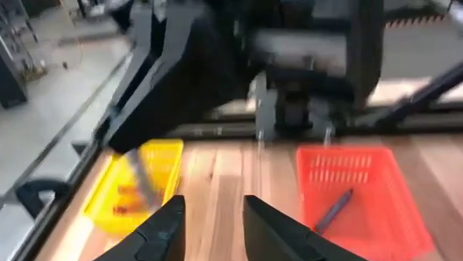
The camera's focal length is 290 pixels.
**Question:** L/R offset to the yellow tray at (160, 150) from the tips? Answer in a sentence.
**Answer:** The TCP must translate sideways to align with the yellow tray at (160, 150), by 2.4 inches to the left.

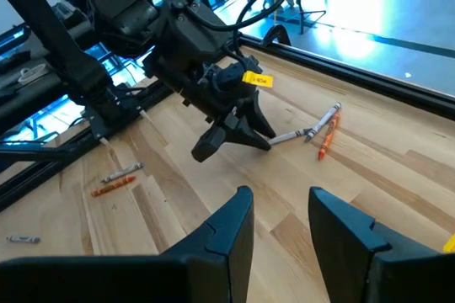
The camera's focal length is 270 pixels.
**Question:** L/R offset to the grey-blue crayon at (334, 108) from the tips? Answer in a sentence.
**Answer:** The TCP must translate sideways to align with the grey-blue crayon at (334, 108), by 4.4 inches to the right.

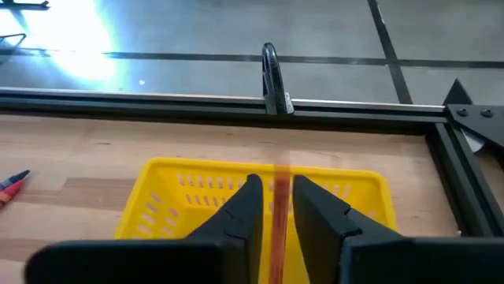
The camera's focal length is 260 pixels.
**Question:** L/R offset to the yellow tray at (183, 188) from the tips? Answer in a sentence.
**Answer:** The TCP must translate sideways to align with the yellow tray at (183, 188), by 2.5 inches to the left.

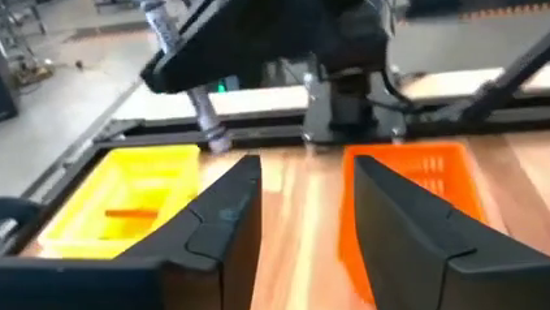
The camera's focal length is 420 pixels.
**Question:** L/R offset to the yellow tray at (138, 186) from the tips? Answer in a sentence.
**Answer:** The TCP must translate sideways to align with the yellow tray at (138, 186), by 6.9 inches to the left.

